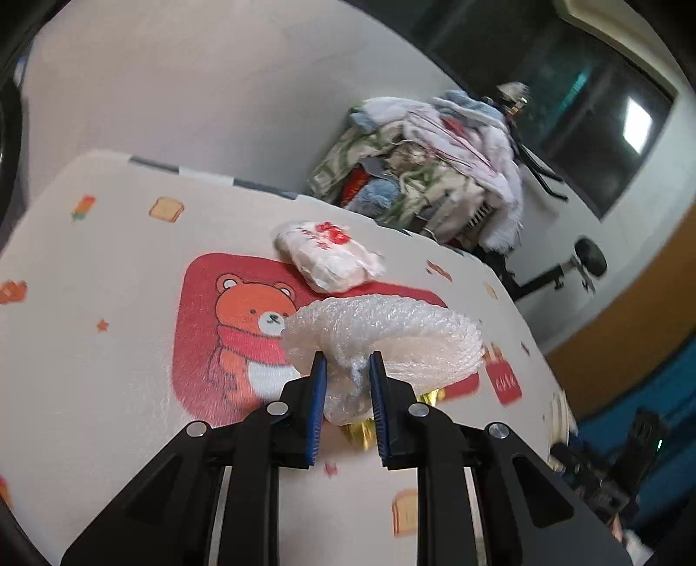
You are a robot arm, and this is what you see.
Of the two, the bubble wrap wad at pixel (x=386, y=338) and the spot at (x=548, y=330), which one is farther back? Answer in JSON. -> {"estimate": "spot at (x=548, y=330)"}
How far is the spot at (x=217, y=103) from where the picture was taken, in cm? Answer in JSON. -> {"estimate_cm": 68.0}
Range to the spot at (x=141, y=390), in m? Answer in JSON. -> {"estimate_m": 0.145}
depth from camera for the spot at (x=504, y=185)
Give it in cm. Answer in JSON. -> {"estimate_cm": 74.1}
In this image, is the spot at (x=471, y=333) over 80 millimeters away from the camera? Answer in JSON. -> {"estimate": true}
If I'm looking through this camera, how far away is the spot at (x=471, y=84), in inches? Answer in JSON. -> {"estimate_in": 47.6}
